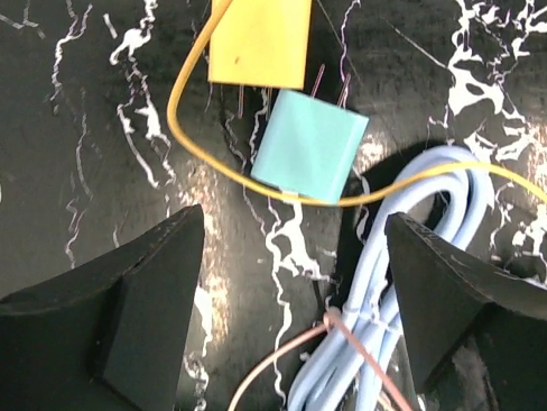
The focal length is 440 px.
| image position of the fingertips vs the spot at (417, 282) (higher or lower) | Higher |
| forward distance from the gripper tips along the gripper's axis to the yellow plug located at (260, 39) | 74 mm |
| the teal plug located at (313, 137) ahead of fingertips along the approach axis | 52 mm |
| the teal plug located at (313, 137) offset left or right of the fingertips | Right 6 mm |
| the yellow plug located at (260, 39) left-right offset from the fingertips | Left 16 mm |
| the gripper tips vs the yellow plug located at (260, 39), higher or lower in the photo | Lower |
